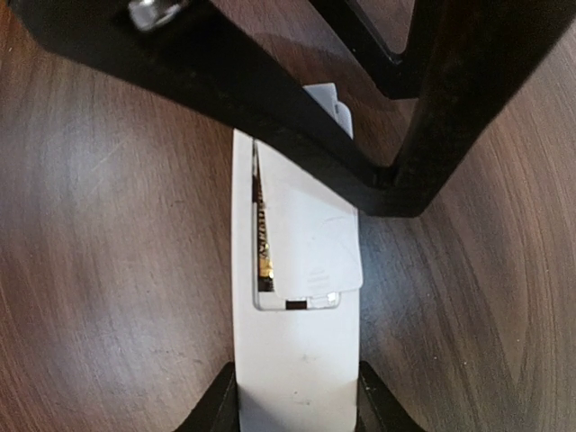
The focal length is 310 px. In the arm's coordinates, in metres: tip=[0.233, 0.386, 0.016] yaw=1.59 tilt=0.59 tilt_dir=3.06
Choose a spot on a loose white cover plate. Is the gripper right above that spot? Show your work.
Loose white cover plate: pixel (310, 234)
Where the gripper would land: (297, 377)
Offset right in the image ≈ 0.003 m
Offset up in the image ≈ 0.046 m
Image right, in the arm's axes = (cos(yaw), sin(yaw)) = (cos(1.59), sin(1.59)) = (-0.019, 1.000)
Image up, in the arm's axes = (-sin(yaw), cos(yaw)) = (-1.000, -0.019)
Move = offset right · image right + offset up · image up = 0.003 · (-0.019, 1.000) + 0.046 · (-1.000, -0.019) = (-0.046, 0.002) m
Goal = tip + move = (0.233, 0.386) + (-0.046, 0.002) = (0.187, 0.388) m
Length of the move = √((-0.046)² + 0.002²) = 0.046 m
Lined up (within 0.02 m)? 0.046 ≥ 0.02, so no
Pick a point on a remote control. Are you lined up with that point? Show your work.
Remote control: pixel (297, 360)
Where the gripper would land: (297, 377)
Offset right in the image ≈ -0.002 m
Offset up in the image ≈ 0.012 m
Image right, in the arm's axes = (cos(yaw), sin(yaw)) = (cos(1.59), sin(1.59)) = (-0.019, 1.000)
Image up, in the arm's axes = (-sin(yaw), cos(yaw)) = (-1.000, -0.019)
Move = offset right · image right + offset up · image up = -0.002 · (-0.019, 1.000) + 0.012 · (-1.000, -0.019) = (-0.012, -0.002) m
Goal = tip + move = (0.233, 0.386) + (-0.012, -0.002) = (0.221, 0.384) m
Length of the move = √((-0.012)² + (-0.002)²) = 0.012 m
Lined up (within 0.02 m)? 0.012 < 0.02, so yes
